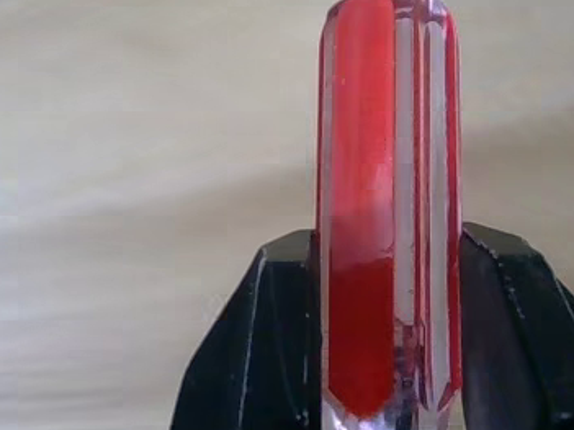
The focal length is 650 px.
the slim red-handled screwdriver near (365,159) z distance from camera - 9.6cm.
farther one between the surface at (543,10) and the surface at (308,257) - The surface at (543,10).
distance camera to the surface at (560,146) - 14.7cm.
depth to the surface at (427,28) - 9.8cm.
